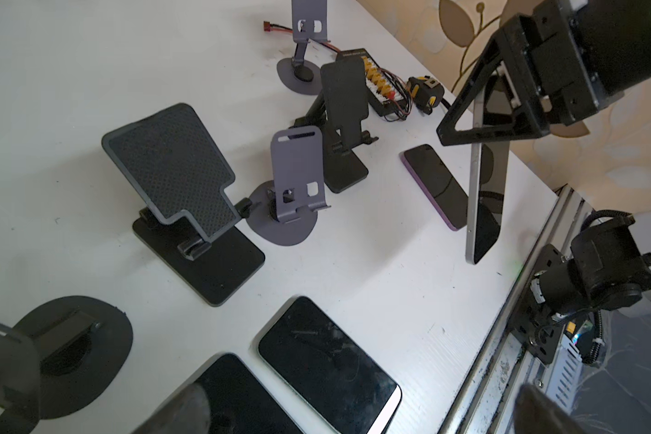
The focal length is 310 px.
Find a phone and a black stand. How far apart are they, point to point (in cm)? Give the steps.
Phone: pixel (306, 349), depth ~ 30.2 cm
Black stand: pixel (1, 370), depth ~ 17.7 cm
Gap across the image ~ 15.8 cm
Depth gap = 30.2 - 17.7 = 12.5 cm
Straight-line distance = sqrt(gap across the image**2 + depth gap**2) = sqrt(15.8**2 + 12.5**2) = 20.1 cm
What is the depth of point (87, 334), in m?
0.25
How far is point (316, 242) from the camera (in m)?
0.37
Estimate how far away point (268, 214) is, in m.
0.36
